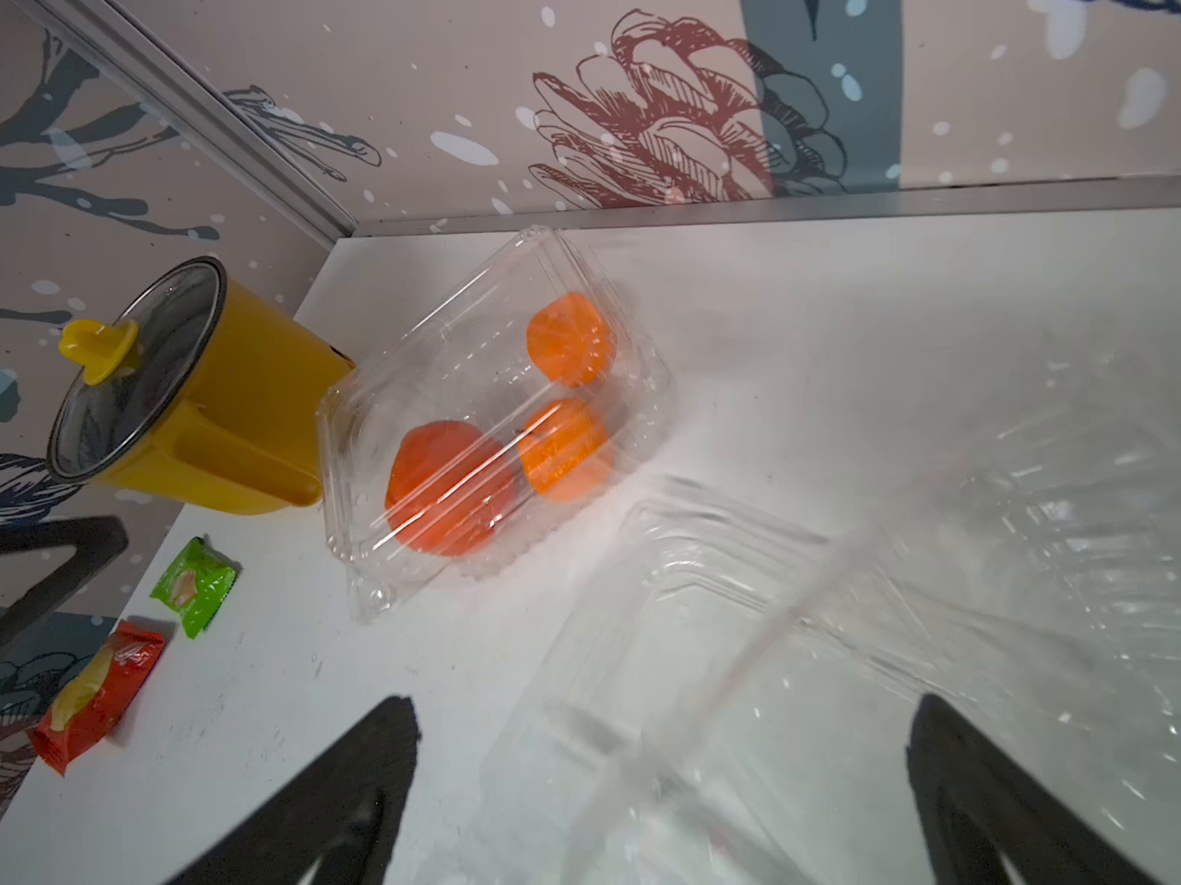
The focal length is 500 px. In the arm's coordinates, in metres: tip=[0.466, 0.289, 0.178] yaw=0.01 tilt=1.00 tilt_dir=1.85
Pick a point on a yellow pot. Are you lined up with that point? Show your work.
Yellow pot: at (185, 419)
Going straight down, the gripper lands at: (798, 718)
Gap right in the picture ≈ -0.339 m
Gap up in the picture ≈ 0.151 m
Picture right, in the arm's axes = (cos(yaw), sin(yaw)) = (cos(0.01), sin(0.01)) = (1.000, 0.010)
Picture up, in the arm's axes = (-sin(yaw), cos(yaw)) = (-0.010, 1.000)
Move = gap right × picture right + gap up × picture up = -0.339 × (1.000, 0.010) + 0.151 × (-0.010, 1.000) = (-0.341, 0.148) m
Target = tip + move = (0.466, 0.289) + (-0.341, 0.148) = (0.125, 0.437) m
Length of the move = √((-0.341)² + 0.148²) = 0.372 m
Lined up (within 0.02 m)? 0.372 ≥ 0.02, so no
